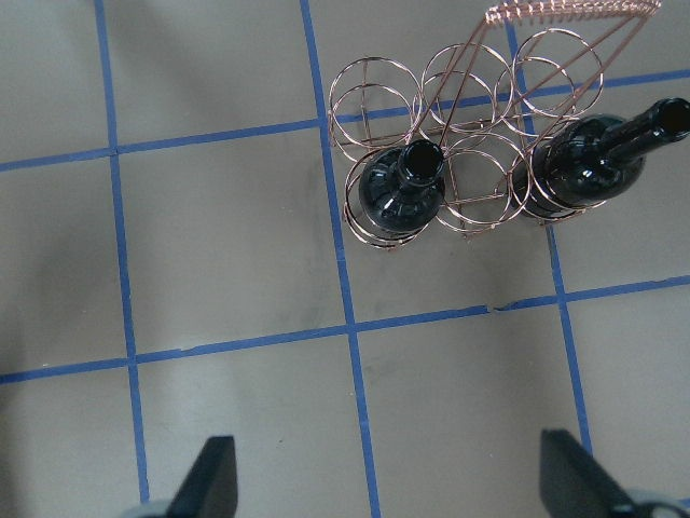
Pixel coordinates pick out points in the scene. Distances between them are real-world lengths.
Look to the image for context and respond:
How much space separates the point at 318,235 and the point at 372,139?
0.13m

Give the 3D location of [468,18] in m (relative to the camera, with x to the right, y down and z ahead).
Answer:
(0.139, -0.282, 0.591)

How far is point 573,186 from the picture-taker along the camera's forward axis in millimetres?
419

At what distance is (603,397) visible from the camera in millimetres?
549

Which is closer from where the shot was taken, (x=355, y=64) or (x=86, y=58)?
(x=355, y=64)

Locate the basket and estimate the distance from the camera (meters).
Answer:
[452,140], 0.576 meters

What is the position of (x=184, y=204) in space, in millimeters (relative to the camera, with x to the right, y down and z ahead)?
(-189, -58, 566)

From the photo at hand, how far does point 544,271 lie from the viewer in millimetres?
562

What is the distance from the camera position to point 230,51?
1.914ft

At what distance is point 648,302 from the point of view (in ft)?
1.83

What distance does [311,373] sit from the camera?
549 mm

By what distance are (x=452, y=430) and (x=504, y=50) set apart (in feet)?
1.45

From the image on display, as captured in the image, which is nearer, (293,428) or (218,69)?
(293,428)

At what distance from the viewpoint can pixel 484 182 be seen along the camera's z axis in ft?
1.87

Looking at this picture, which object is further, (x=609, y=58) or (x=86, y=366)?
(x=609, y=58)

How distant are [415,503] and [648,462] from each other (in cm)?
26.0

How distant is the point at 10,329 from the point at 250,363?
0.888 feet

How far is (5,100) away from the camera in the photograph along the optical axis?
575 mm
